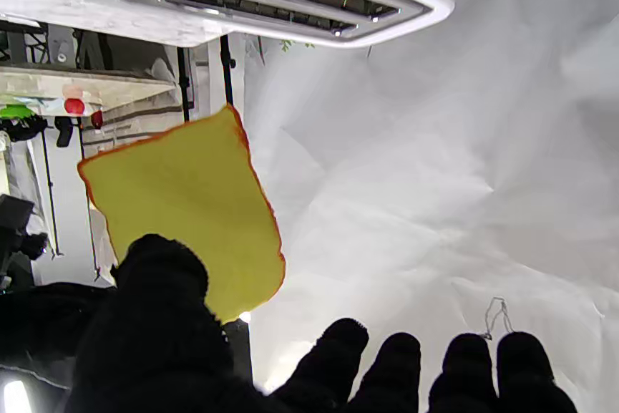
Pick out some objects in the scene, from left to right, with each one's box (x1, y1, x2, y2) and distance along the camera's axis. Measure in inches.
1. red ball: [64, 98, 85, 115], 67.9 in
2. yellow object: [78, 107, 285, 321], 10.4 in

